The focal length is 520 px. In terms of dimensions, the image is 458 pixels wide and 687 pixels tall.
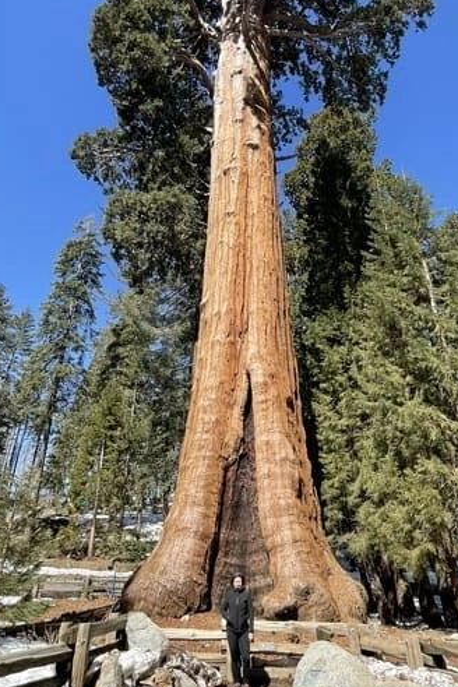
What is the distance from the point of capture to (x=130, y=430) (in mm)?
21627

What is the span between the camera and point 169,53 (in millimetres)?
12477

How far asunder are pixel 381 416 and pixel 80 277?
2313 cm

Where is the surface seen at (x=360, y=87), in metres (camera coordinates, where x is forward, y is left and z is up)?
(14.50, -3.85, 7.48)

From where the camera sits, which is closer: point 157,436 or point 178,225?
point 178,225

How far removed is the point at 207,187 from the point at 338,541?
9633mm

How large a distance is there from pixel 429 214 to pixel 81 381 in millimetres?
21305

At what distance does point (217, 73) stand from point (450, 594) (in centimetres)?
1283

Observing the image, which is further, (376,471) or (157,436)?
(157,436)

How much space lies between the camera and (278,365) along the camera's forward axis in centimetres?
899

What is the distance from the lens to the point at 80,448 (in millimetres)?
22053

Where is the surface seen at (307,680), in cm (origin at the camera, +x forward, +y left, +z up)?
(540, -75, -317)

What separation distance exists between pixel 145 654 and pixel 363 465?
6.33 meters

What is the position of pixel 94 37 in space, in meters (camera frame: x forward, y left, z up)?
(12.87, 3.53, 8.02)

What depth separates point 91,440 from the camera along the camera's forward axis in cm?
2150

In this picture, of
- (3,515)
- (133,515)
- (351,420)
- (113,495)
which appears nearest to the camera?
(3,515)

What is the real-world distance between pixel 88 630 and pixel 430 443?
22.8ft

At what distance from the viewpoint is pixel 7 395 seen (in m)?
35.6

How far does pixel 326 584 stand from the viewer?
24.9 feet

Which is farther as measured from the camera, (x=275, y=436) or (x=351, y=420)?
(x=351, y=420)

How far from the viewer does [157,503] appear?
34139 millimetres

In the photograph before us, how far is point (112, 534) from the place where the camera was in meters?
23.4

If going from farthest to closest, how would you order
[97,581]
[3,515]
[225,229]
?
1. [97,581]
2. [225,229]
3. [3,515]
